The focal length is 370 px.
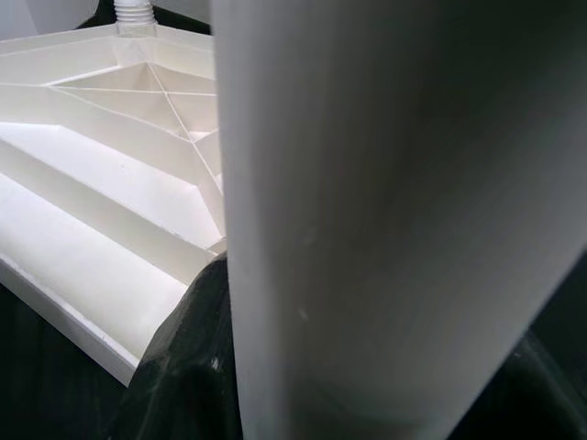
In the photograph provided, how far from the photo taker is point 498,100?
0.045 m

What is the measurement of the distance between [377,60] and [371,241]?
24mm

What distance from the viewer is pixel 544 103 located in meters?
0.046

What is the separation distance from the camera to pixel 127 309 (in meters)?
0.156

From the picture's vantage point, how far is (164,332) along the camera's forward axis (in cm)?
6.4

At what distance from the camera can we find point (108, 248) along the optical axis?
7.30 inches

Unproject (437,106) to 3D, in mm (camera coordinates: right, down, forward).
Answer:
(17, -13, 45)

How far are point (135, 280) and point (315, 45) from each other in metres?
0.158

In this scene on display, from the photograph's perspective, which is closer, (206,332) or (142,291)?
(206,332)

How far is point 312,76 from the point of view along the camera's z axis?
45mm

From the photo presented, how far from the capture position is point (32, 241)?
0.184 meters

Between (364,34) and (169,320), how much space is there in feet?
0.180

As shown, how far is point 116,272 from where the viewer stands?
174 mm

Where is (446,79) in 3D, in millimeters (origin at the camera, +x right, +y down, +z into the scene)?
(18, -16, 44)

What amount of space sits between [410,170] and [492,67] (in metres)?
0.015

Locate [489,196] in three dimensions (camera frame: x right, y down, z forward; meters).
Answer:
(0.027, -0.003, 0.051)

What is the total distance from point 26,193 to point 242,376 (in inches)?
8.28

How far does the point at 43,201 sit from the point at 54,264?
55 millimetres

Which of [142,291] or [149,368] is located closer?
[149,368]

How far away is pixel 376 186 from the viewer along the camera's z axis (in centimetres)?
5.0

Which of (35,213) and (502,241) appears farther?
(35,213)
